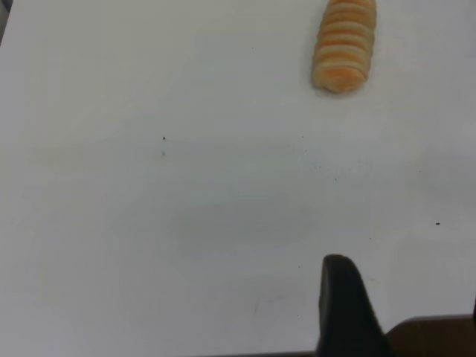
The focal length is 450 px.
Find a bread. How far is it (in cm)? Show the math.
Location: (344, 46)
Opposite edges: (317, 41), (372, 48)
Size in the image = sqrt((372 - 317)^2 + (48 - 41)^2) = 55 px
Real size ≈ 6.3 cm
Distance from the camera = focal length * real size / size in the image = 450 * 6.3 / 55 = 51.5 cm
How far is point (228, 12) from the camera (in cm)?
59.4
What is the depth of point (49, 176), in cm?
49.1
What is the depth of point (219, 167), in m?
0.490
